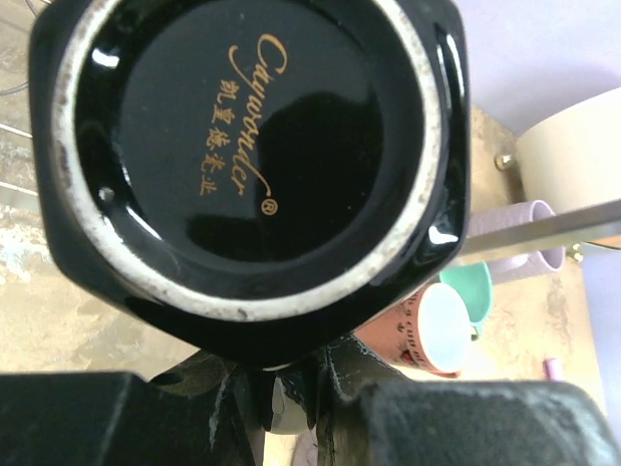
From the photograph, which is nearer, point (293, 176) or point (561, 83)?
point (293, 176)

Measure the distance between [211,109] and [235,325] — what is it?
1.61 inches

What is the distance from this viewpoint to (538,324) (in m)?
0.593

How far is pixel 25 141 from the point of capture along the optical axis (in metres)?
0.237

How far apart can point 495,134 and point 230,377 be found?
2.256ft

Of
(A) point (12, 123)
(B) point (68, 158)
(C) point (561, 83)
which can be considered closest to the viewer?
(B) point (68, 158)

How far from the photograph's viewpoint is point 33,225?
0.230 meters

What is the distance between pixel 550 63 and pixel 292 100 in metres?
0.603

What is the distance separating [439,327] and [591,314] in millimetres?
631

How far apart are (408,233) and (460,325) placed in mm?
288

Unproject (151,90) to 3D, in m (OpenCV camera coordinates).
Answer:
(-0.030, -0.027, 0.074)

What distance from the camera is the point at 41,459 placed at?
0.095 ft

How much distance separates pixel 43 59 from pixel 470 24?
0.533m

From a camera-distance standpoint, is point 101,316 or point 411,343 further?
point 411,343

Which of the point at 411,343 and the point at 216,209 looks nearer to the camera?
the point at 216,209

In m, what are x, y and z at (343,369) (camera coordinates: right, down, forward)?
(0.007, 0.028, 0.080)

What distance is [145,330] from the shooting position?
254mm

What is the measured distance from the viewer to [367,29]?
0.072 m

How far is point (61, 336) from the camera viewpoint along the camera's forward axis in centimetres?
22.6

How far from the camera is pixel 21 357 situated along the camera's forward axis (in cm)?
21.3

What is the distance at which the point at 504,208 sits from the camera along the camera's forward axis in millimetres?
497

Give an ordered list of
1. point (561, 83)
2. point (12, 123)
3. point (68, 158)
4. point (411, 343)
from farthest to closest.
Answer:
point (561, 83), point (411, 343), point (12, 123), point (68, 158)

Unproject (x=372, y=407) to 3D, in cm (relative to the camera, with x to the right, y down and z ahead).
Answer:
(0.5, 1.4, 3.2)
